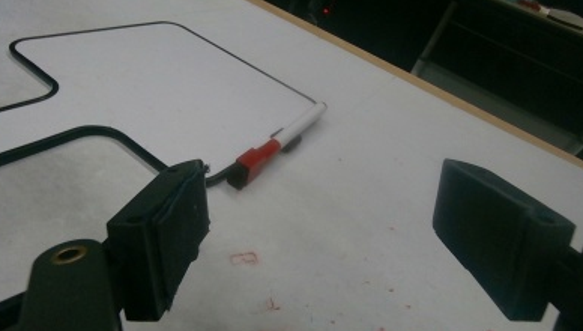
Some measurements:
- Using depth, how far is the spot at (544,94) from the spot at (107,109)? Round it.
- about 170 cm
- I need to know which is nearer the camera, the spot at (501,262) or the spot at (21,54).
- the spot at (501,262)
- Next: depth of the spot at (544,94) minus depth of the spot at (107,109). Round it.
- about 116 cm
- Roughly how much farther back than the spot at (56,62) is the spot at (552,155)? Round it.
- about 13 cm
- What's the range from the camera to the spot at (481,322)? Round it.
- about 17 cm
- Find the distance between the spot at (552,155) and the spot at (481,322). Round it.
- about 30 cm
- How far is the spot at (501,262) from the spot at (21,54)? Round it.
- about 31 cm
